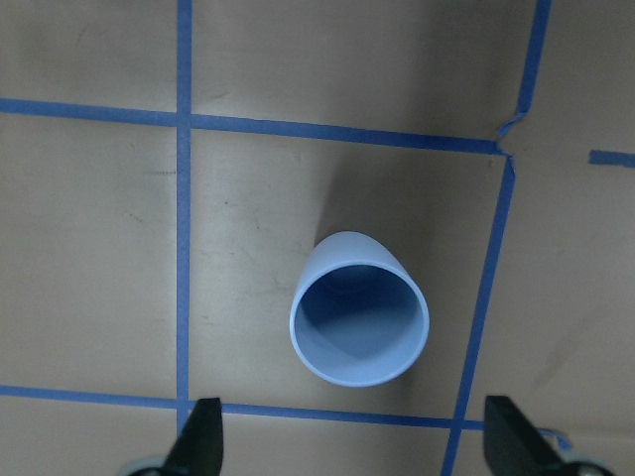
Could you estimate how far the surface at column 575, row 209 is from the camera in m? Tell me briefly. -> Depth: 0.345 m.
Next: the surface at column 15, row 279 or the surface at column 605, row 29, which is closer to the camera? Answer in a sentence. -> The closer one is the surface at column 605, row 29.
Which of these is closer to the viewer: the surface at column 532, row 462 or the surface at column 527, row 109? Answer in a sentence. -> The surface at column 532, row 462 is nearer the lens.
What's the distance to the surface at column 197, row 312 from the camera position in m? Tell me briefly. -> About 0.369 m.
